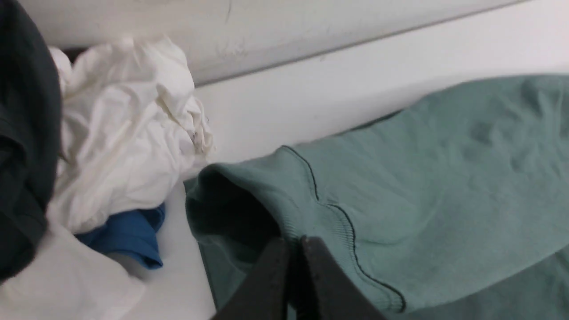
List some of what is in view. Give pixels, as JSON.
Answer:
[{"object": "ribbed cuff", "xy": [271, 191]}]

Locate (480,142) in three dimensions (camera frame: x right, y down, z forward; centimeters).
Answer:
(19.2, -2.2, 40.1)

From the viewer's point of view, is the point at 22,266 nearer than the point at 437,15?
Yes

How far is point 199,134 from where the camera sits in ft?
1.321

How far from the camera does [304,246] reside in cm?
10.6

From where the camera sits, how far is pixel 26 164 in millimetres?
274

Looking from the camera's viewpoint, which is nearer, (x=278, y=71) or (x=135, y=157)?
(x=135, y=157)

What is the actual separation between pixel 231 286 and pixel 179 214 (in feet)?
0.284

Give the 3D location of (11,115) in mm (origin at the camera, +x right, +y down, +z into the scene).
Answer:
(-180, -33, 263)

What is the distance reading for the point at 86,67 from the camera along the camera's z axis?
0.323 metres

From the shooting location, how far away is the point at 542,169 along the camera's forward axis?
391 millimetres

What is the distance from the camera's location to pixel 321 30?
432 millimetres

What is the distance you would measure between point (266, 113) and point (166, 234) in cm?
16.1

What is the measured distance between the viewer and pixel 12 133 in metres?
0.255

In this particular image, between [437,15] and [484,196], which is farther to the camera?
[437,15]

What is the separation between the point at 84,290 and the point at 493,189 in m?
0.369

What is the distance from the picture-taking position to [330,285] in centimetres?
8.6

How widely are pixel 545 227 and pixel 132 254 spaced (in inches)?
14.31
